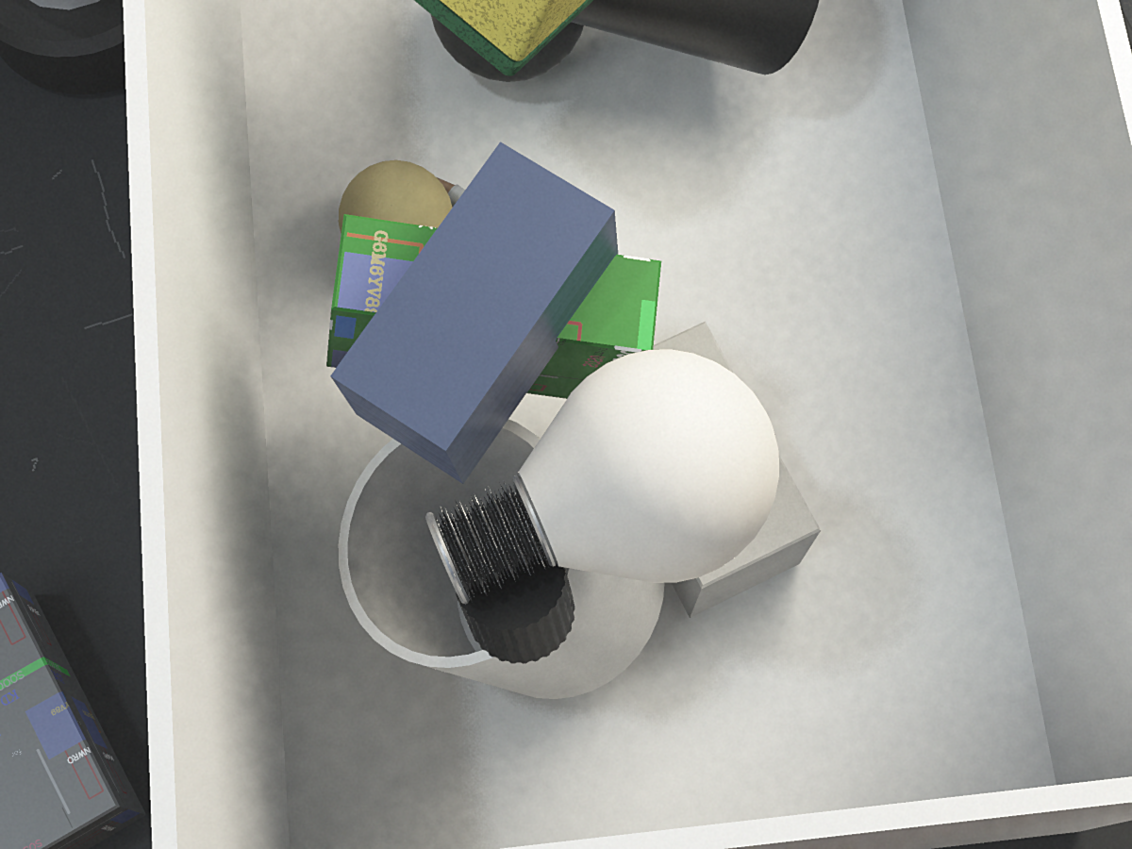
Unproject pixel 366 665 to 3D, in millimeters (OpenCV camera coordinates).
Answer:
(-66, 80, 547)

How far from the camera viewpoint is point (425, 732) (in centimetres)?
54.1

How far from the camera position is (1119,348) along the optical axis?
444 millimetres

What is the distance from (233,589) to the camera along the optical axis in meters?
0.474

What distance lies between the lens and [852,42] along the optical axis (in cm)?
61.9

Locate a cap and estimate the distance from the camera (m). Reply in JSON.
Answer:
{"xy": [522, 613], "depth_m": 0.420}

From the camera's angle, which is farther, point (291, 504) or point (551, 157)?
point (551, 157)

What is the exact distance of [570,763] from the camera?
1.765 feet

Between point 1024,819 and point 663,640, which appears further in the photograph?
point 663,640

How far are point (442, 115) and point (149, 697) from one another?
0.969ft

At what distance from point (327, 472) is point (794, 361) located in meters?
0.167

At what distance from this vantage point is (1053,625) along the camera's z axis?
0.523 m

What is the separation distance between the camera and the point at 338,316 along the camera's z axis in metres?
0.445

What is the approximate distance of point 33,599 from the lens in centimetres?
55.0

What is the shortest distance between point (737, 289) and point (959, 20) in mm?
118

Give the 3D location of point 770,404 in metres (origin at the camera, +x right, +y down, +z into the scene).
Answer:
(0.071, -0.007, 0.576)

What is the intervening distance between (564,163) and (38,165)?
19.3cm

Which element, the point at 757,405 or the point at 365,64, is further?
the point at 365,64
